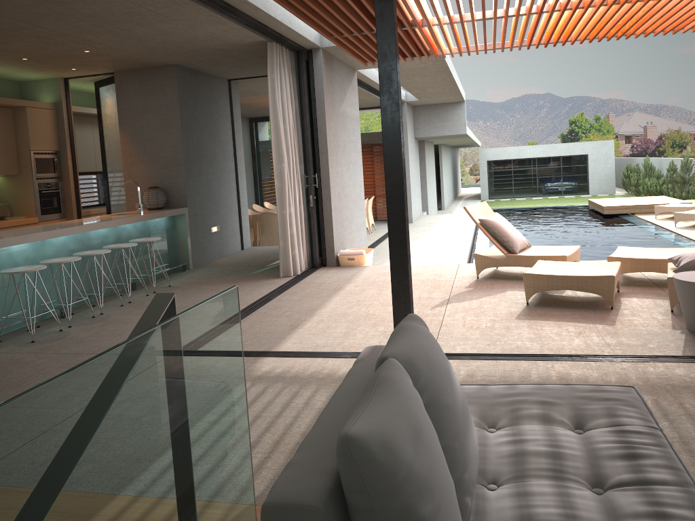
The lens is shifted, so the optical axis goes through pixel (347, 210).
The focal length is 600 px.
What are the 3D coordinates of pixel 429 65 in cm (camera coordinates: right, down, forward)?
(138, -245, 1015)

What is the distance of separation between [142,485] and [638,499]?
130 centimetres

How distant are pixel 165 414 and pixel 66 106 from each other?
8.69m

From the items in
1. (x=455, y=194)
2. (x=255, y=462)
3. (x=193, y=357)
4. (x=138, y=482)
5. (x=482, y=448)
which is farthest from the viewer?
(x=455, y=194)

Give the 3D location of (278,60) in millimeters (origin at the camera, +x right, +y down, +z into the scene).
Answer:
(-863, -1882, 7513)

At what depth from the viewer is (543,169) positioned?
3183 cm

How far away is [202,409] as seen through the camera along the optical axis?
1.75 metres

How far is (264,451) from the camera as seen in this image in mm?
2915

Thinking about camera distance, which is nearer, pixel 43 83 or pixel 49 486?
pixel 49 486

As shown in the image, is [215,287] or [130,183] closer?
[215,287]

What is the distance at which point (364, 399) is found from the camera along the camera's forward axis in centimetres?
128

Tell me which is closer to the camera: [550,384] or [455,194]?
[550,384]

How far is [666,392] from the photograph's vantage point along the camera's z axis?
330cm

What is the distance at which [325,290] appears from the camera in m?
6.70

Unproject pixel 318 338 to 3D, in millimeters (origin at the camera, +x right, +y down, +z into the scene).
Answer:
(-233, 1038, 4837)

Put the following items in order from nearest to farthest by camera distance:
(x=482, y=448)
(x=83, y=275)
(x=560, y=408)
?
(x=482, y=448) < (x=560, y=408) < (x=83, y=275)

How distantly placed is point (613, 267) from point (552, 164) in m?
27.7

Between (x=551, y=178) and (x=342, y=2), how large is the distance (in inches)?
1127

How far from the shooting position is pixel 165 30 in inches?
258

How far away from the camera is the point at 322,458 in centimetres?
126

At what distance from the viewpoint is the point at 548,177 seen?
3182cm

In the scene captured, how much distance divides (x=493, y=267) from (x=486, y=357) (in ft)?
11.5

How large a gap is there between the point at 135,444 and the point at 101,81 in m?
9.00
